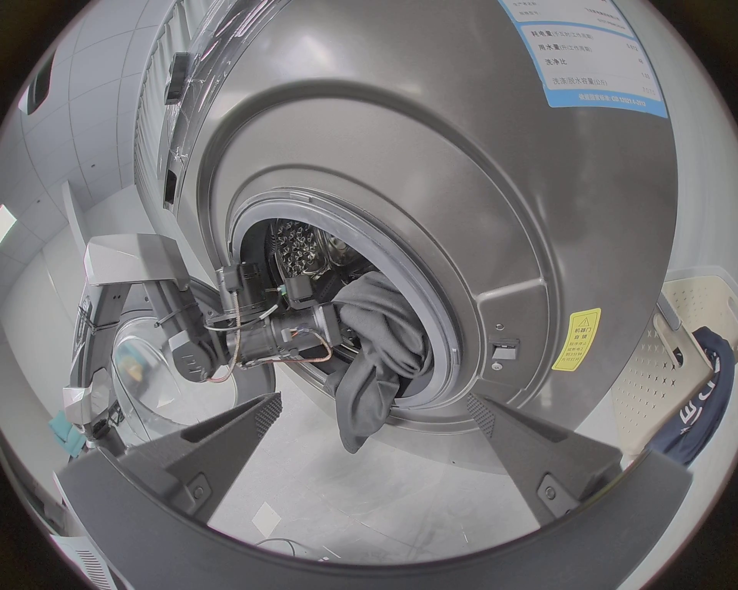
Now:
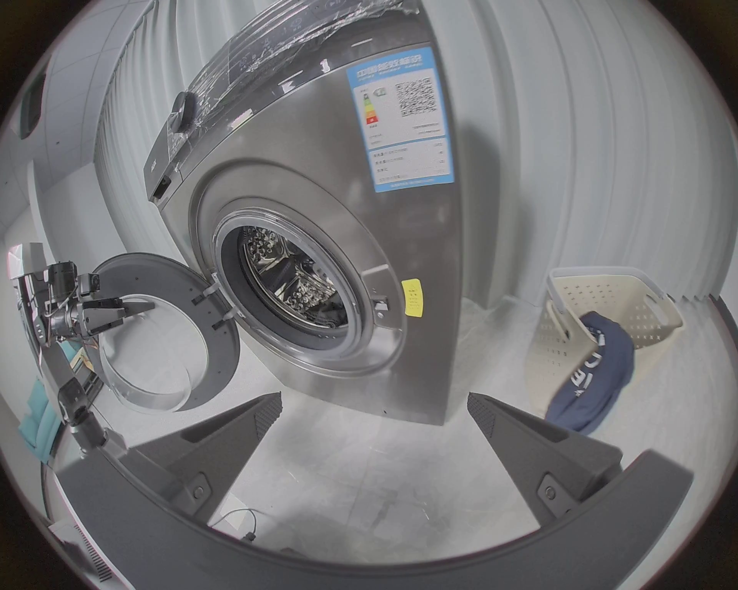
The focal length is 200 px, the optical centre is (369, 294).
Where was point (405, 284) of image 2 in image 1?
[576, 318]
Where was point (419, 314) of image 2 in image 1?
[573, 367]
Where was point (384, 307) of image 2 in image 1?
[510, 354]
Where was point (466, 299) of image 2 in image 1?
hidden
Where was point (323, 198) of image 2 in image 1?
[408, 132]
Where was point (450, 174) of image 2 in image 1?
moved
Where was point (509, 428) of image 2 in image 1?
on the gripper
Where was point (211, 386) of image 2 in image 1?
hidden
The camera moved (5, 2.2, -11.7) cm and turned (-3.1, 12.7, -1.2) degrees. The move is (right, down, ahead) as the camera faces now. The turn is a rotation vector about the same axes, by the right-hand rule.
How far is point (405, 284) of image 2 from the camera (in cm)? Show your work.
Same point in image 1: (576, 318)
Lens distortion: too large to triangulate
Depth by eye ≈ 21.8 cm
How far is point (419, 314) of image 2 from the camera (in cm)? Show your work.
Same point in image 1: (573, 367)
Lens distortion: too large to triangulate
Depth by eye ≈ 23.9 cm
